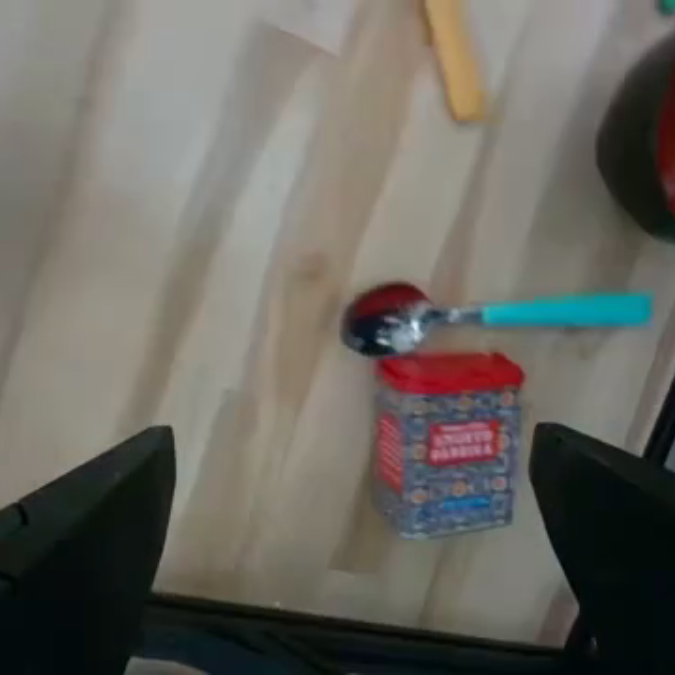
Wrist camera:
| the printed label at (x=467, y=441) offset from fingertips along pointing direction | 16.5 centimeters. |
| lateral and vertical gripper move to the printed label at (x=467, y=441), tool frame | Right 7.1 centimeters / down 9.0 centimeters. |
